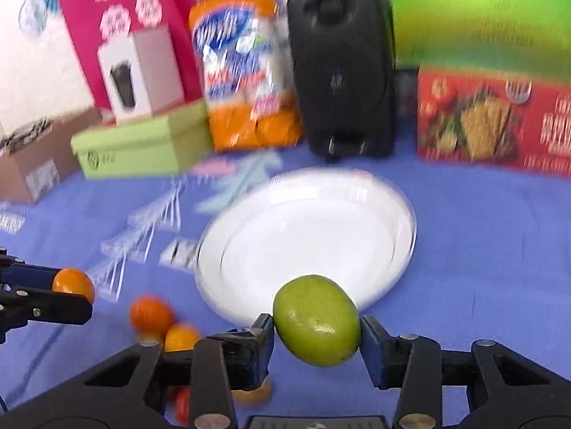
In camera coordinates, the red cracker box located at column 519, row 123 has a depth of 34.0 centimetres.
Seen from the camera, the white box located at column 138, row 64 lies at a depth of 44.6 centimetres.
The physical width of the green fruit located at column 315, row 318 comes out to 3.1 centimetres.
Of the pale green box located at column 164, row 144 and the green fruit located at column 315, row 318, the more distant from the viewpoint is the pale green box.
